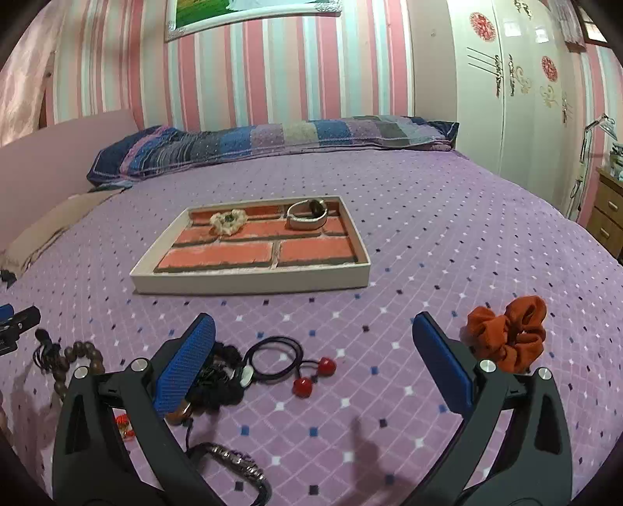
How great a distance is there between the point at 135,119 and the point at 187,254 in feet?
6.489

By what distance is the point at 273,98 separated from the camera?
1484mm

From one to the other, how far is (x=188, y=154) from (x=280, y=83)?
0.891 m

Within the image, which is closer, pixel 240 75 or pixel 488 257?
pixel 488 257

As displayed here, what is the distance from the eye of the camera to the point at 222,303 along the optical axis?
0.888 ft

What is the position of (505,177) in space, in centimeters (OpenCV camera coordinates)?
(132.1, -47.7, 118.9)

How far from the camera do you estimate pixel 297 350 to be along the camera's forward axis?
0.200 metres

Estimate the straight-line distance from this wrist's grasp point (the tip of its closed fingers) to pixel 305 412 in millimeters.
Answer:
98

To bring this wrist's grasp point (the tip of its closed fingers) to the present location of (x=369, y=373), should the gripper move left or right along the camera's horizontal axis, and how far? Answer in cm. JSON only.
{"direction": "right", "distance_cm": 5.0}

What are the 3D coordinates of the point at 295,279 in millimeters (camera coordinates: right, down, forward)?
(-18, 37, 277)

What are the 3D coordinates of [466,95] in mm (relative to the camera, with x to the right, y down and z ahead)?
(886, -869, 952)

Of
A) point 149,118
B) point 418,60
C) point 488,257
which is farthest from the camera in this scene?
point 149,118

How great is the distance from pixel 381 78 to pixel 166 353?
6.407ft

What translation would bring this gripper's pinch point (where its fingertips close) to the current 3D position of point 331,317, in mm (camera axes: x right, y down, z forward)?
(21, 37, 118)

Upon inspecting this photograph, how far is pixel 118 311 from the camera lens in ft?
0.823

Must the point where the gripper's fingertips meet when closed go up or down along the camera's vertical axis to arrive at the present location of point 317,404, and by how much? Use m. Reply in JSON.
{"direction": "down", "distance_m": 0.089}

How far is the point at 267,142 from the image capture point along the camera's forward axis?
106.7 cm

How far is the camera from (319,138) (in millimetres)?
1078

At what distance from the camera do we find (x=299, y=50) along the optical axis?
1291mm

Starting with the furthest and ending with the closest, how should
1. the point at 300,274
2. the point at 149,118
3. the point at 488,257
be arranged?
the point at 149,118
the point at 488,257
the point at 300,274

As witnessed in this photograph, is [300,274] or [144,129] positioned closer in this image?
[300,274]

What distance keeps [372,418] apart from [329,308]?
13.2 centimetres

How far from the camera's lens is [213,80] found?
136.3cm

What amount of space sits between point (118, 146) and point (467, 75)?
2199mm

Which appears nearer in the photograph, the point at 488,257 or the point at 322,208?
the point at 488,257

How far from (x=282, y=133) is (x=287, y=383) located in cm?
112.7

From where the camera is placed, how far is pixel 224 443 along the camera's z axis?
0.429 ft
